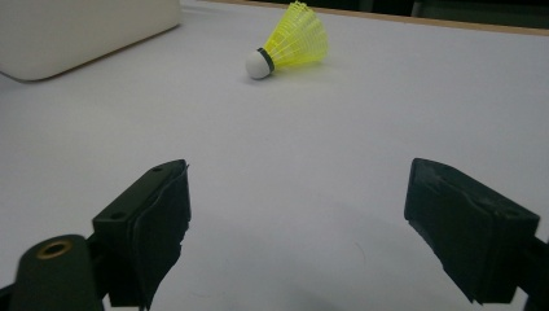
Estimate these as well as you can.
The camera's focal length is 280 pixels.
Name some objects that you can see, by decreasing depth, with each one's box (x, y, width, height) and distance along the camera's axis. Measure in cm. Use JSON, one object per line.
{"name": "white plastic box", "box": [0, 0, 181, 80], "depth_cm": 29.3}
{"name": "yellow badminton shuttlecock", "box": [246, 1, 82, 78], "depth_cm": 27.9}

